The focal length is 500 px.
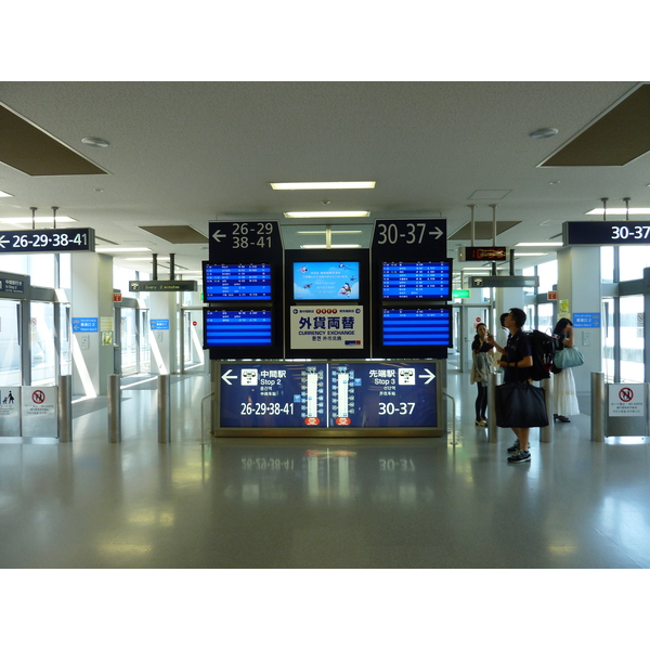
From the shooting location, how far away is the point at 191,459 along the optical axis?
20.3 ft

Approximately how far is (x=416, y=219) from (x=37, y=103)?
5048 mm

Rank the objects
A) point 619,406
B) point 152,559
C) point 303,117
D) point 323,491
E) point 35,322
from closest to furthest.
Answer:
point 152,559 < point 303,117 < point 323,491 < point 619,406 < point 35,322

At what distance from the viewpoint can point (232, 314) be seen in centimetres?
744

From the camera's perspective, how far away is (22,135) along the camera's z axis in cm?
450

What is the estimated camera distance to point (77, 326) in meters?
12.1

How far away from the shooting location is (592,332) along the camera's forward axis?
11109 mm

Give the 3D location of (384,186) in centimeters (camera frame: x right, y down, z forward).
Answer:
(77, -180, 650)

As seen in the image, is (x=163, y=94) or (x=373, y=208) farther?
(x=373, y=208)

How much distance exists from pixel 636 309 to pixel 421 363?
7.17 m

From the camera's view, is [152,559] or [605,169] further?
[605,169]

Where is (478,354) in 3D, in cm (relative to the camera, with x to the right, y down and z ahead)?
(247, 48, 802)

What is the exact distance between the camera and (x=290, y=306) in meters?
7.54

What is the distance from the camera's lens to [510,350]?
19.2 ft

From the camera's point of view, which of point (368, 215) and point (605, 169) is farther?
point (368, 215)

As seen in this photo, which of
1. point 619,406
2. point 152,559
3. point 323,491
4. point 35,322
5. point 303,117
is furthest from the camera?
point 35,322

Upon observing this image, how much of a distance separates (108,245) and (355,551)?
32.0ft

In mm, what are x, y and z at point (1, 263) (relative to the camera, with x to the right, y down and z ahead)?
(-6942, -1314, 10688)

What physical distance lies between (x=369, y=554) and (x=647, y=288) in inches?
396

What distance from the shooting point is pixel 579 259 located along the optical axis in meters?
11.2

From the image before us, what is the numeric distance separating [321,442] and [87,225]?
5.75 meters

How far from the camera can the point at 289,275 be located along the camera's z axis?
299 inches

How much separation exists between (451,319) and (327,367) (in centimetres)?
199
